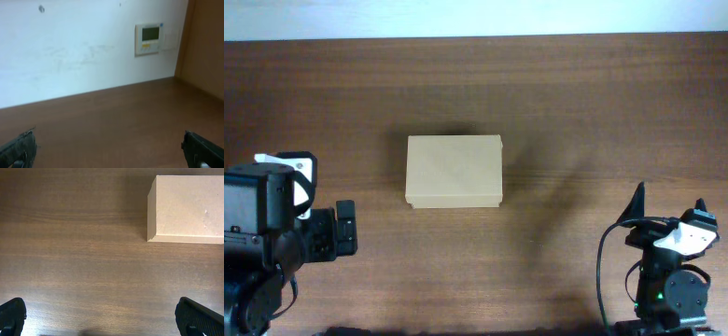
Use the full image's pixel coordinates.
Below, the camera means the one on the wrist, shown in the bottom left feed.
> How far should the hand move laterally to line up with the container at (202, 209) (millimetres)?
205 millimetres right or so.
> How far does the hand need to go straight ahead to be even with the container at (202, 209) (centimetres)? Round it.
Still 26 centimetres.
